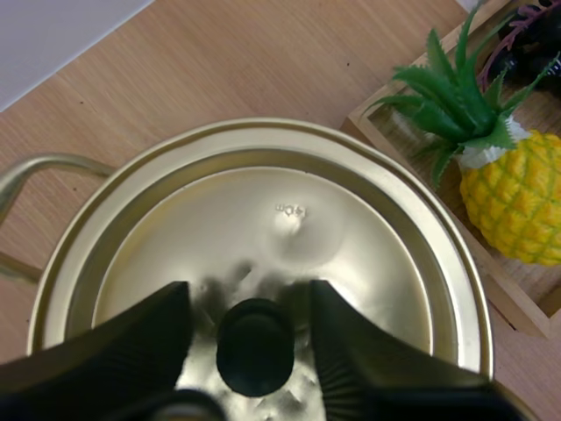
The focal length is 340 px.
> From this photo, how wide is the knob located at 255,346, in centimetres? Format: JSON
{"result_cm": 2.2}
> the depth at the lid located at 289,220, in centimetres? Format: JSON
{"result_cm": 13.6}
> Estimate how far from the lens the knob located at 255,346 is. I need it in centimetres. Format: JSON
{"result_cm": 9.6}
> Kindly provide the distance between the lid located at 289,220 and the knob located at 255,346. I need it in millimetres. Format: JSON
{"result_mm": 53}
